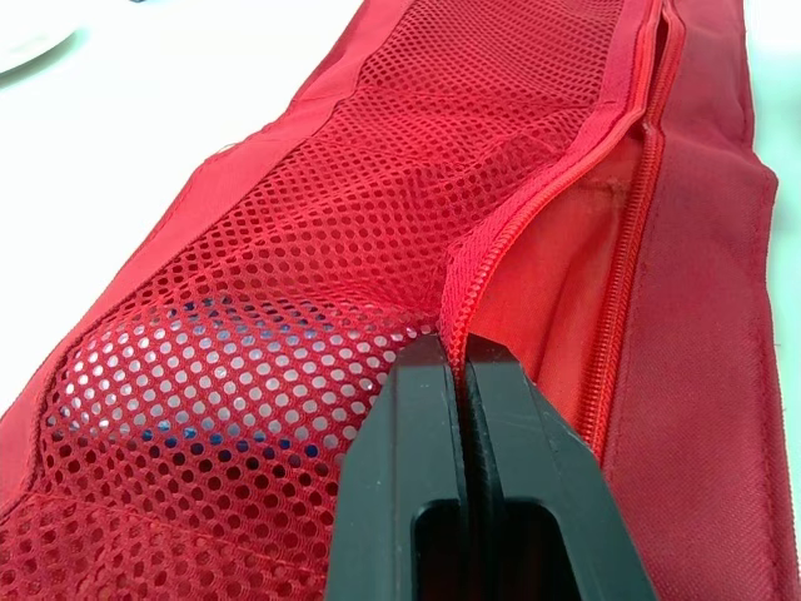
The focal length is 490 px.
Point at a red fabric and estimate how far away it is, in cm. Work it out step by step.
Pixel: (443, 184)
Endpoints: (99, 300), (764, 298)
Size in pixels = √((764 - 99)² + (300 - 298)²) = 665 px
True size ≈ 16.7 cm
Distance = focal length · true size / size in pixels = 490 · 16.7 / 665 = 12.3 cm
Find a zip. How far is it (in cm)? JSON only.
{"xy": [598, 381], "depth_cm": 10.6}
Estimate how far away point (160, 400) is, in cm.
9.5
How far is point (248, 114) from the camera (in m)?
0.215
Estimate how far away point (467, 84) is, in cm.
17.1
